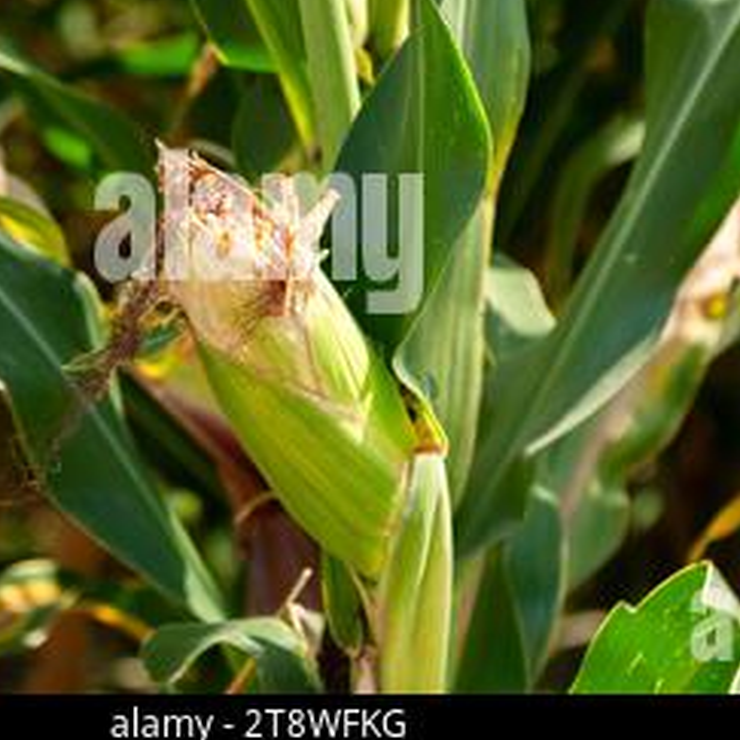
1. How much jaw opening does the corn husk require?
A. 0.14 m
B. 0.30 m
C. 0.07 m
C.
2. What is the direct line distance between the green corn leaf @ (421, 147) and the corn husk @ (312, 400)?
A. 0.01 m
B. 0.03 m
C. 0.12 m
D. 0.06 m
C.
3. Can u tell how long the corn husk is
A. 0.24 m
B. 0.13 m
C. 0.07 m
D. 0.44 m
A.
